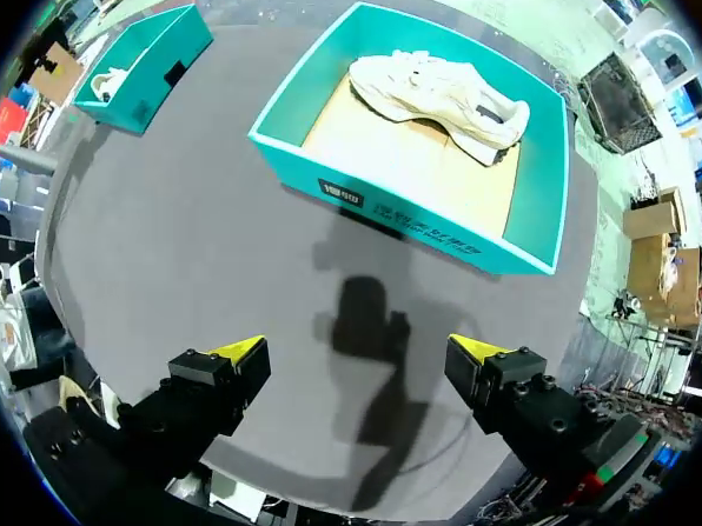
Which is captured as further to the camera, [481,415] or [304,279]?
[304,279]

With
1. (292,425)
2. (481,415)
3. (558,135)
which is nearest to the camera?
(481,415)

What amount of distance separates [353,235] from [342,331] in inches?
5.47

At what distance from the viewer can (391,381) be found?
1.153 feet

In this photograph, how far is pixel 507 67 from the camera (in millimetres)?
234

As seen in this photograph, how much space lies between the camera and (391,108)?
1.062ft

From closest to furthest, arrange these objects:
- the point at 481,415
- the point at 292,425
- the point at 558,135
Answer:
the point at 481,415
the point at 558,135
the point at 292,425

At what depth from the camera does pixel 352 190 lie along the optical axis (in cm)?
25.2

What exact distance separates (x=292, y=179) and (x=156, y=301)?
341 mm

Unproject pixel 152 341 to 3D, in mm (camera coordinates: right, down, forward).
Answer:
(-383, 158, 352)

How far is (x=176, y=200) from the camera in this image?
358 mm

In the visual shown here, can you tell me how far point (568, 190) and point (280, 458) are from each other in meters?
0.782

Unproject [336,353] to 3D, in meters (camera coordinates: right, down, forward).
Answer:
(-0.022, 0.134, 0.353)

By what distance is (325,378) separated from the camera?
0.352 metres

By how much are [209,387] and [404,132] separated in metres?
0.401

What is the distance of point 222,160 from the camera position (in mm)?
359

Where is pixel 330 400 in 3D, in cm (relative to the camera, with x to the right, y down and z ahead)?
(-3.3, 21.8, 35.1)

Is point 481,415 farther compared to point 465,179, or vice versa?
point 465,179

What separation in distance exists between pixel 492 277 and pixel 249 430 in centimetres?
49.6

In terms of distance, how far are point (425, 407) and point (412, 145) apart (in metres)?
0.425

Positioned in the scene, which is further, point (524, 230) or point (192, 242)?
point (192, 242)

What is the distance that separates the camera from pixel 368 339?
353 millimetres

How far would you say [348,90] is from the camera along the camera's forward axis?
35.2 centimetres
